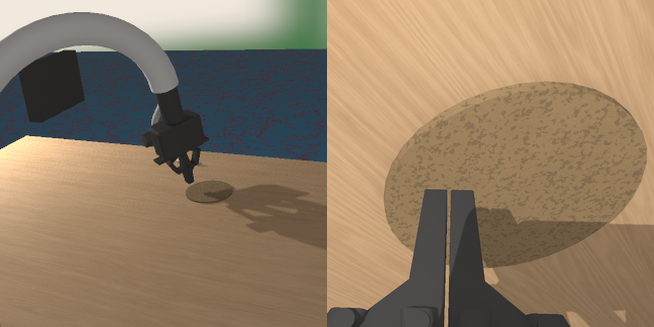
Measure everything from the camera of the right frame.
Taking depth into account, what's the distance between the point at 635,16 and the coaster at pixel 523,168?
[A] 5.6 centimetres
[B] 10.3 centimetres
[C] 18.9 centimetres
[A]
Tell me if the coaster at pixel 523,168 is nearer to the camera than 6.1 centimetres.
[A] Yes
[B] No
[B]
Range to the point at 635,16?
[A] 5.6 centimetres
[B] 7.9 centimetres
[C] 11.0 centimetres
[D] 4.0 centimetres
[C]
From this vantage point, how far off is the point at 633,216?
[A] 27.9 centimetres
[B] 18.2 centimetres
[C] 11.9 centimetres
[D] 42.6 centimetres
[B]
